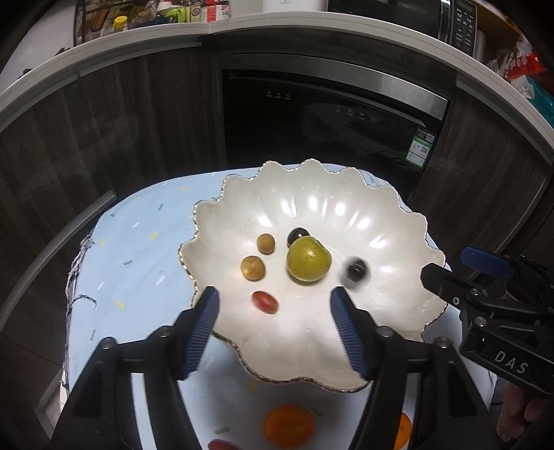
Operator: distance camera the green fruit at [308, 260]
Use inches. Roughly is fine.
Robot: 8 inches
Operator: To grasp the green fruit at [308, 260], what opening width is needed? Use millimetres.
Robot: 48 millimetres
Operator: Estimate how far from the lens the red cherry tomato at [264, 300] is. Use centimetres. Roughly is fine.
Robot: 20 centimetres
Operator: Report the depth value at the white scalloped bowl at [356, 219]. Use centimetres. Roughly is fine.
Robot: 29 centimetres
